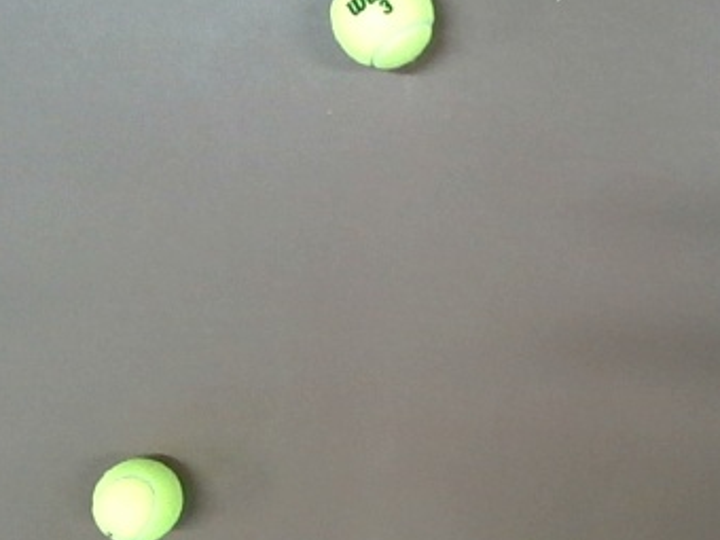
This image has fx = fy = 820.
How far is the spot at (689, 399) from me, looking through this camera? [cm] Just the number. 62.0
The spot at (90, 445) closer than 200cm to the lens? Yes
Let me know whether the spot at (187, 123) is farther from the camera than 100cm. No
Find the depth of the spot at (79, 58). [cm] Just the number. 63.8
